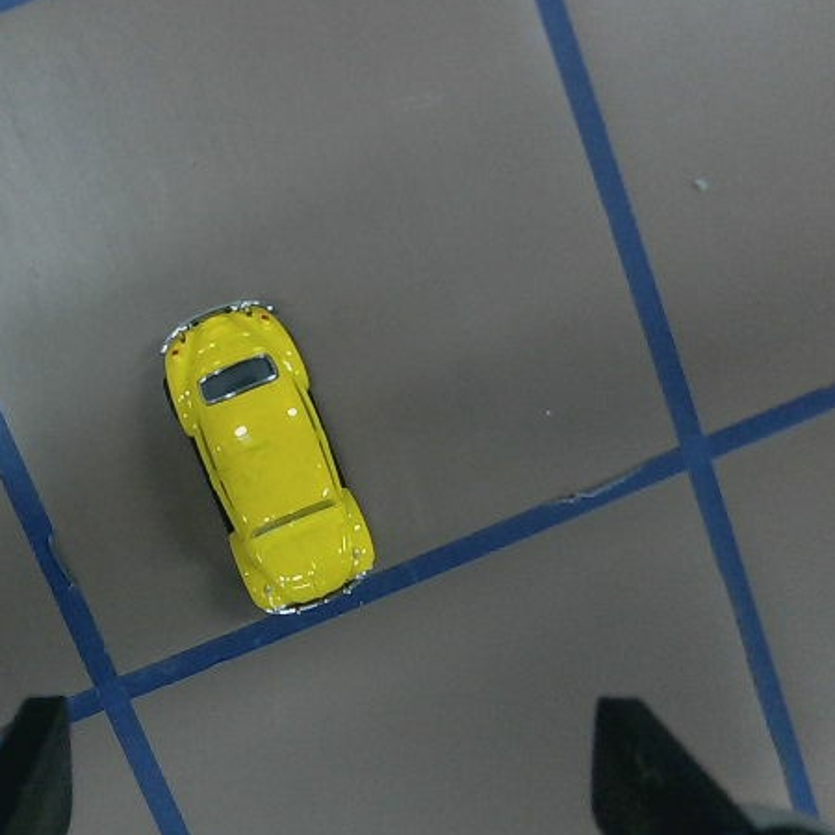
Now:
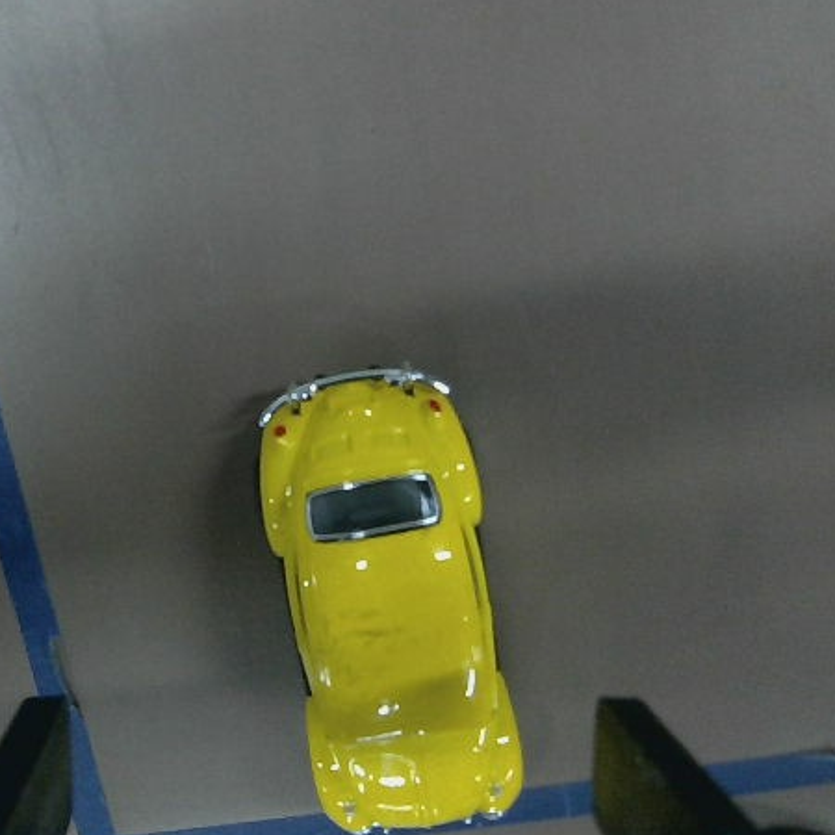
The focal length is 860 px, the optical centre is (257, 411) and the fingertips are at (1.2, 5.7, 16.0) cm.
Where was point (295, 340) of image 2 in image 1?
[173, 299]
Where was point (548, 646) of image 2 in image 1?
[374, 466]
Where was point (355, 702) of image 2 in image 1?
[252, 499]
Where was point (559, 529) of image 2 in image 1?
[361, 388]
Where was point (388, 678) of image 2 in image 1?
[268, 476]
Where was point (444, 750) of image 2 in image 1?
[318, 530]
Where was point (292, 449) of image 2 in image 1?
[184, 361]
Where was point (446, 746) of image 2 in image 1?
[319, 526]
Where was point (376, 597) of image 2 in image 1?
[249, 427]
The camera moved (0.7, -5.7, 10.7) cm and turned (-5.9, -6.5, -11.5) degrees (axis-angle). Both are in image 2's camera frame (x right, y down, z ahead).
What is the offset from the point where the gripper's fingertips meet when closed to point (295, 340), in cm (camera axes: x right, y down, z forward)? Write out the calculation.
Same point in image 1: (173, 299)
Lens distortion: small
Corrected for the turn = (173, 299) rotated by (5.9, 6.5, 11.5) degrees = (303, 203)
Disparity in y = 203 - 340 = -137 px
Pixels from centre = 203 - 411 = -208 px
Depth = (focal length * move down - pixels from centre * move ahead) / disparity = (860 * (-5.7) - (-208) * 10.7) / (-137) = (-4902 - (-2225.6)) / (-137) = -2676.4 / (-137) = 19.5 cm
Right of the camera = (x - centre x) * depth / focal length = (295 - 257) * 19.5 / 860 = 0.9 cm
Down from the camera = (y - centre y) * depth / focal length = (340 - 411) * 19.5 / 860 = -1.6 cm
Offset = (right, down, depth) - fingertips = (0.9, -1.6, 19.5) - (1.2, 5.7, 16.0) = (-0.3, -7.3, 3.5) cm
Between the fingers? no
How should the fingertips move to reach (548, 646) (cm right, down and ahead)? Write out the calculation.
Same point in image 1: (374, 466)
Lens distortion: small
Corrected for the turn = (374, 466) rotated by (5.9, 6.5, 11.5) degrees = (470, 411)
Disparity in y = 411 - 646 = -235 px
Pixels from centre = 411 - 411 = 0 px
Depth = (focal length * move down - pixels from centre * move ahead) / disparity = (860 * (-5.7) - 0 * 10.7) / (-235) = (-4902 - 0) / (-235) = -4902 / (-235) = 20.9 cm
Right of the camera = (x - centre x) * depth / focal length = (548 - 257) * 20.9 / 860 = 7.1 cm
Down from the camera = (y - centre y) * depth / focal length = (646 - 411) * 20.9 / 860 = 5.7 cm
Offset = (right, down, depth) - fingertips = (7.1, 5.7, 20.9) - (1.2, 5.7, 16.0) = (5.9, 0.0, 4.9) cm
Between the fingers? no
